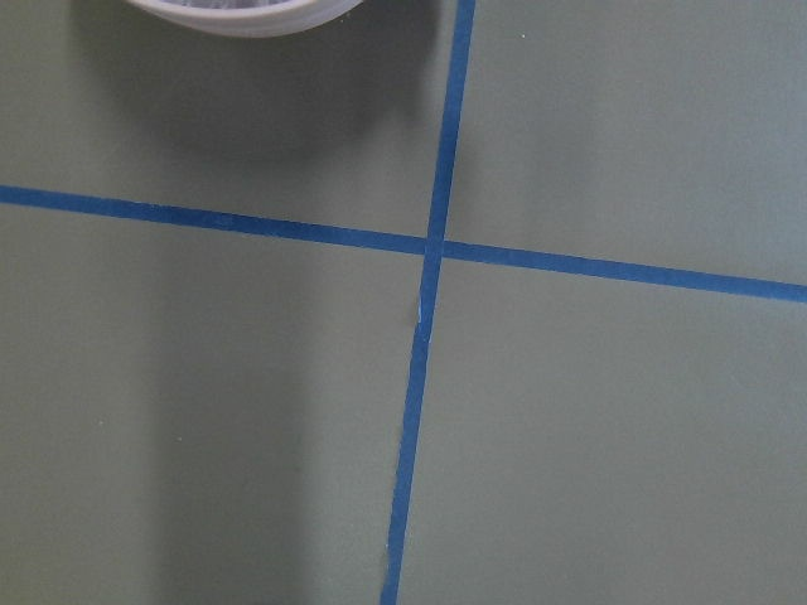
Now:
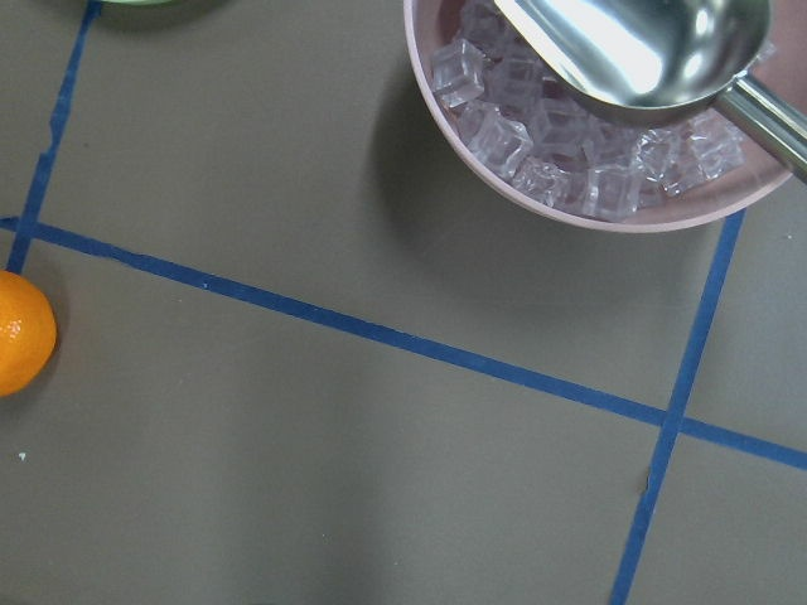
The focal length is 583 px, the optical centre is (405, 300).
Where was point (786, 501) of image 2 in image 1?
[561, 308]
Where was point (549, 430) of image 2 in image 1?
[310, 278]
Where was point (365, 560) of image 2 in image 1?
[149, 440]
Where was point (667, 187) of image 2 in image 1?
out of view
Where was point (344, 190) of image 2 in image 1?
[50, 63]
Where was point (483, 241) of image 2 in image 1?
[206, 92]
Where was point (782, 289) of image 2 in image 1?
[524, 92]
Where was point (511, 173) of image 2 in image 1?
out of view
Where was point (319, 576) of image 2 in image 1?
[106, 464]
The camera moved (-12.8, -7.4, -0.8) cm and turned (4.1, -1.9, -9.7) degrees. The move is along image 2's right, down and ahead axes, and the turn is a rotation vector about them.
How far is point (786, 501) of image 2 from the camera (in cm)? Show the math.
Match in image 1: (561, 308)
Lens distortion: small
With the camera's turn undone = (561, 308) rotated by (-4.1, 1.9, 9.7) degrees = (575, 378)
Disparity in x = 575 - 786 = -211 px
Pixels from centre = 575 - 405 = 170 px
Depth = (focal length · move right - pixels from centre · move ahead) / disparity = (583 · (-12.8) - 170 · (-0.8)) / (-211) = (-7462.4 - (-136)) / (-211) = -7326.4 / (-211) = 34.7 cm
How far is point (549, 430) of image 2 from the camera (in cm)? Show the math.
Match in image 1: (310, 278)
Lens distortion: small
With the camera's turn undone = (310, 278) rotated by (-4.1, 1.9, 9.7) degrees = (331, 306)
Disparity in x = 331 - 549 = -218 px
Pixels from centre = 331 - 405 = -74 px
Depth = (focal length · move right - pixels from centre · move ahead) / disparity = (583 · (-12.8) - (-74) · (-0.8)) / (-218) = (-7462.4 - 59.2) / (-218) = -7521.6 / (-218) = 34.5 cm
